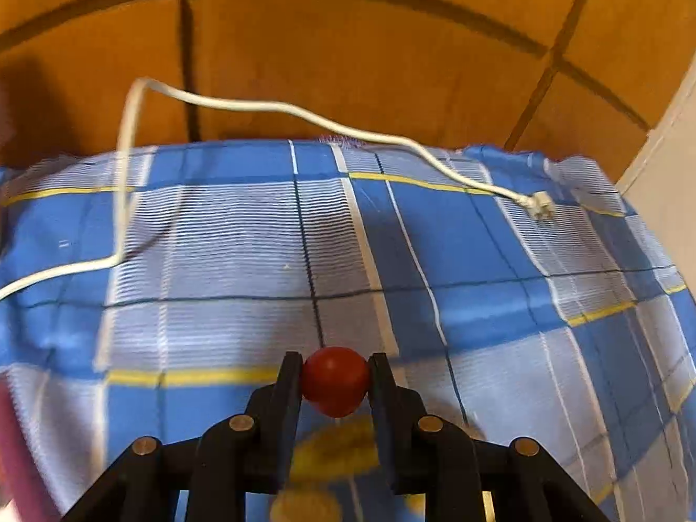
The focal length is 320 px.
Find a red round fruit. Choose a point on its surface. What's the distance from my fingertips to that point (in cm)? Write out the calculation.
Where the fingertips would meet: at (332, 360), depth ≈ 13.1 cm
Red round fruit: at (334, 376), depth ≈ 11.0 cm
Ahead = object depth − fingertip depth = 11.0 − 13.1 = -2.1 cm
Right of the fingertips ≈ 0.1 cm
Down from the fingertips ≈ 0.0 cm
Total distance = √(ahead² + right² + down²) = √((-2.1)² + 0.1² + 0.0²) = 2.1 cm
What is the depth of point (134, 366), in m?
0.149
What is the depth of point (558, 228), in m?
0.304
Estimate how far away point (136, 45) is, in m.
0.183
